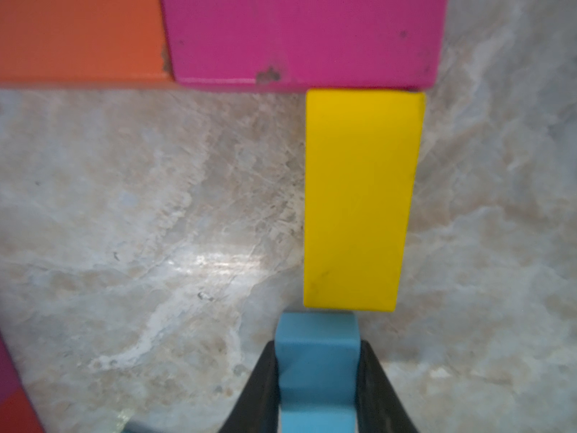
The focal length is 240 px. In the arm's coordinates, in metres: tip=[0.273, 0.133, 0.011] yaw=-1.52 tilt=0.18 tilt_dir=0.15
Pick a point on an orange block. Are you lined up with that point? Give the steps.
Orange block: pixel (61, 42)
Going straight down, the gripper lands at: (326, 355)
Gap right in the image ≈ -0.063 m
Gap up in the image ≈ 0.095 m
Image right, in the arm's axes = (cos(yaw), sin(yaw)) = (cos(-1.52), sin(-1.52)) = (0.051, -0.999)
Image up, in the arm's axes = (-sin(yaw), cos(yaw)) = (0.999, 0.051)
Move = gap right · image right + gap up · image up = -0.063 · (0.051, -0.999) + 0.095 · (0.999, 0.051) = (0.092, 0.068) m
New position = tip + move = (0.273, 0.133) + (0.092, 0.068) = (0.365, 0.201) m
Length of the move = √(0.092² + 0.068²) = 0.114 m
Lined up (within 0.02 m)? 0.114 ≥ 0.02, so no
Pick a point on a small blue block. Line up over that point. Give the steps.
Small blue block: pixel (316, 339)
Going straight down, the gripper lands at: (326, 355)
Gap right in the image ≈ -0.003 m
Gap up in the image ≈ 0.015 m
Image right, in the arm's axes = (cos(yaw), sin(yaw)) = (cos(-1.52), sin(-1.52)) = (0.051, -0.999)
Image up, in the arm's axes = (-sin(yaw), cos(yaw)) = (0.999, 0.051)
Move = gap right · image right + gap up · image up = -0.003 · (0.051, -0.999) + 0.015 · (0.999, 0.051) = (0.015, 0.004) m
New position = tip + move = (0.273, 0.133) + (0.015, 0.004) = (0.288, 0.137) m
Length of the move = √(0.015² + 0.004²) = 0.016 m
Lined up already (within 0.02 m)? 0.016 < 0.02, so yes
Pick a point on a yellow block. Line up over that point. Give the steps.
Yellow block: pixel (362, 125)
Going straight down, the gripper lands at: (326, 355)
Gap right in the image ≈ 0.008 m
Gap up in the image ≈ 0.079 m
Image right, in the arm's axes = (cos(yaw), sin(yaw)) = (cos(-1.52), sin(-1.52)) = (0.051, -0.999)
Image up, in the arm's axes = (-sin(yaw), cos(yaw)) = (0.999, 0.051)
Move = gap right · image right + gap up · image up = 0.008 · (0.051, -0.999) + 0.079 · (0.999, 0.051) = (0.079, -0.004) m
New position = tip + move = (0.273, 0.133) + (0.079, -0.004) = (0.352, 0.129) m
Length of the move = √(0.079² + (-0.004)²) = 0.079 m
Lined up already (within 0.02 m)? 0.079 ≥ 0.02, so no
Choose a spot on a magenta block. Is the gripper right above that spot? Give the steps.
Magenta block: pixel (256, 46)
Going straight down, the gripper lands at: (326, 355)
Gap right in the image ≈ -0.017 m
Gap up in the image ≈ 0.095 m
Image right, in the arm's axes = (cos(yaw), sin(yaw)) = (cos(-1.52), sin(-1.52)) = (0.051, -0.999)
Image up, in the arm's axes = (-sin(yaw), cos(yaw)) = (0.999, 0.051)
Move = gap right · image right + gap up · image up = -0.017 · (0.051, -0.999) + 0.095 · (0.999, 0.051) = (0.094, 0.022) m
New position = tip + move = (0.273, 0.133) + (0.094, 0.022) = (0.367, 0.155) m
Length of the move = √(0.094² + 0.022²) = 0.097 m
Lined up (within 0.02 m)? 0.097 ≥ 0.02, so no
